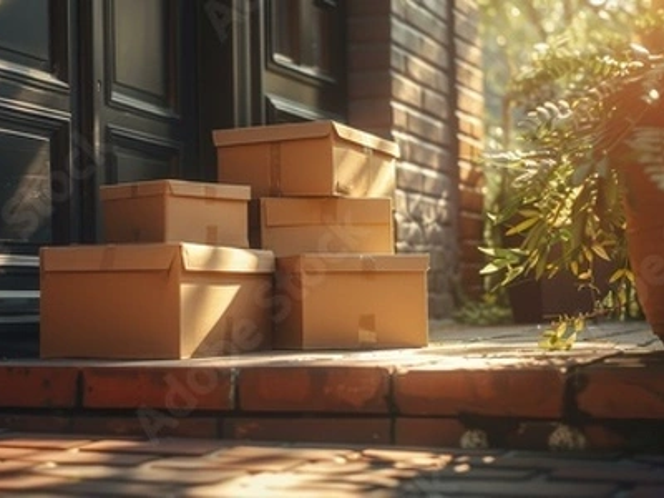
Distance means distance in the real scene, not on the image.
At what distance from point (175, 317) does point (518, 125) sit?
86 centimetres

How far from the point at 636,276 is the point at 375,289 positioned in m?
0.86

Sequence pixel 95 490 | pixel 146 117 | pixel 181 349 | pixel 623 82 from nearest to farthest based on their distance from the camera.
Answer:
pixel 95 490 < pixel 623 82 < pixel 181 349 < pixel 146 117

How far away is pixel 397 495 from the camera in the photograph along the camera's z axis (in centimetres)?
179

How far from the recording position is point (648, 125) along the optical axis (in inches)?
92.8

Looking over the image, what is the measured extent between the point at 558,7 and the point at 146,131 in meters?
9.55

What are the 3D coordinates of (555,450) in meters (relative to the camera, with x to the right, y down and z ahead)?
(0.40, 0.36, 2.23)

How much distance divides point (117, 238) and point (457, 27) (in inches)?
117

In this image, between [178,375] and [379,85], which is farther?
[379,85]

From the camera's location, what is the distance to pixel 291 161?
11.2 feet

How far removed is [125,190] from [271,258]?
0.41 meters

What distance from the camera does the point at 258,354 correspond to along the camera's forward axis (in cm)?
297

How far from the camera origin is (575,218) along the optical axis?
2566 mm

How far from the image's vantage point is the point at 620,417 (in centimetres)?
220

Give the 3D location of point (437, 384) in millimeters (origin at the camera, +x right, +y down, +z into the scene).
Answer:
(195, 251, 2327)

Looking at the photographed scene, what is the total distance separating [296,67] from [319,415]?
2.29 meters

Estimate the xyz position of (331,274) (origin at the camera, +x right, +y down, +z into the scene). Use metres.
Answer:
(0.00, 0.07, 3.20)

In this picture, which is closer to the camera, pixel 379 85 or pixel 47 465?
pixel 47 465

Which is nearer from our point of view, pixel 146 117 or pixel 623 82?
pixel 623 82

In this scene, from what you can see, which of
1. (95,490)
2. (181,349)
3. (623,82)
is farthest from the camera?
(181,349)

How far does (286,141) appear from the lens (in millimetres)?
3414

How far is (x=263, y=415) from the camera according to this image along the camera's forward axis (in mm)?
2446

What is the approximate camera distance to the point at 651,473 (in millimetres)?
1954
